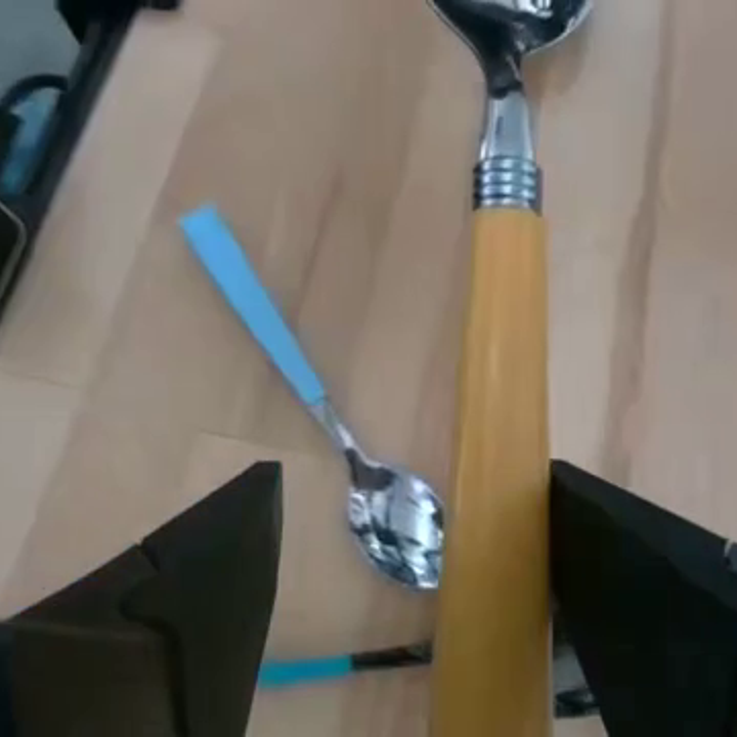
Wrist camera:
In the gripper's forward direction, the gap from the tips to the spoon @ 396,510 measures 7.5cm.
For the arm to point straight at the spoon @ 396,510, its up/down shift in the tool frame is 5.3cm down.
